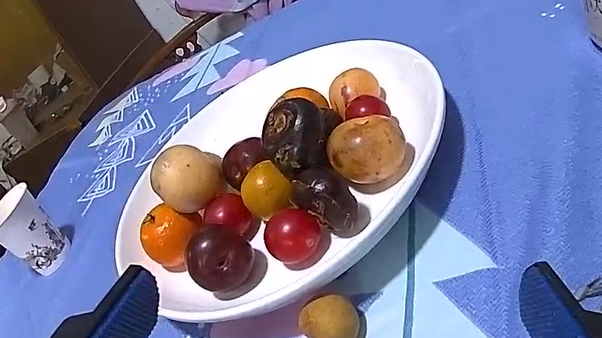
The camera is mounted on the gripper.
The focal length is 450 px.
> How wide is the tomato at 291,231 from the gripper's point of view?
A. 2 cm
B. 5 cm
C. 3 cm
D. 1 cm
C
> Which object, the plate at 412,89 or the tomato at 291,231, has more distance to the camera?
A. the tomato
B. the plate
B
